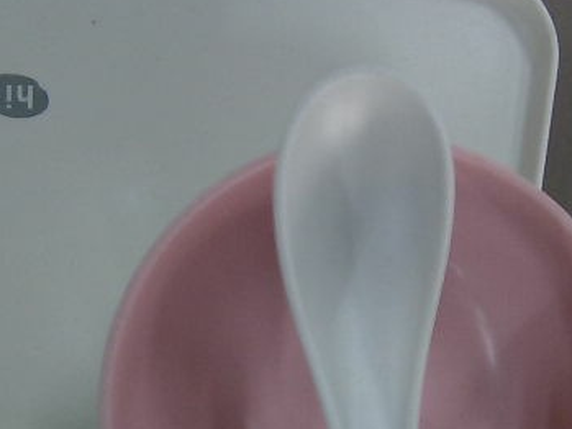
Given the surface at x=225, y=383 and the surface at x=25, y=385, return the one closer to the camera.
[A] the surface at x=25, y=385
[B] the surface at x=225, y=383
[B]
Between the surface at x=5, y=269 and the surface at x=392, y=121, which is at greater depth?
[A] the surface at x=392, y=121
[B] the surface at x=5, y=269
[B]
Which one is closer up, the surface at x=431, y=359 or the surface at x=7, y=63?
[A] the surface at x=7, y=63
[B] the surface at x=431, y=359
[B]
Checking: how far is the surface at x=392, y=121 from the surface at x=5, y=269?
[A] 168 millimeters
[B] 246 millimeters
[A]
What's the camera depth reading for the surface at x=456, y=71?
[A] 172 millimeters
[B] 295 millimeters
[B]
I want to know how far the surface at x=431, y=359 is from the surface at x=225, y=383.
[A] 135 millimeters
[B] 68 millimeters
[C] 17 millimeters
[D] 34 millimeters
[B]
